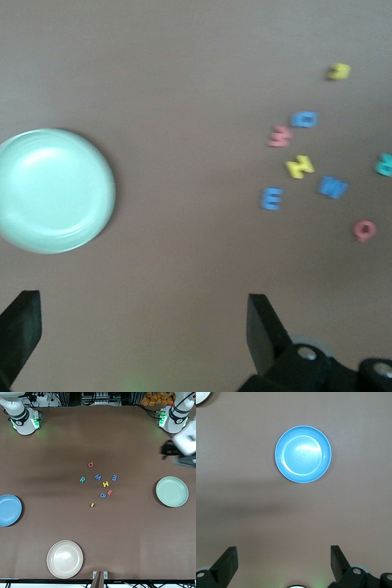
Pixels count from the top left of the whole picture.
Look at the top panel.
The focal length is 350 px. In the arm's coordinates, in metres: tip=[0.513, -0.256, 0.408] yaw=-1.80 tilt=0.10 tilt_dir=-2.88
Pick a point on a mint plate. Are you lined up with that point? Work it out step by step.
Mint plate: pixel (46, 190)
Where the gripper would land: (148, 171)
Error right in the image ≈ -0.165 m
Error up in the image ≈ -0.026 m
Image right, in the arm's axes = (cos(yaw), sin(yaw)) = (cos(-1.80), sin(-1.80)) = (-0.227, -0.974)
Image up, in the arm's axes = (-sin(yaw), cos(yaw)) = (0.974, -0.227)
Move = error right × image right + error up × image up = -0.165 × (-0.227, -0.974) + (-0.026) × (0.974, -0.227) = (0.012, 0.167) m
New position = tip + move = (0.513, -0.256) + (0.012, 0.167) = (0.525, -0.089) m
Distance to move = √(0.012² + 0.167²) = 0.167 m
Lined up (within 0.02 m)? 0.167 ≥ 0.02, so no
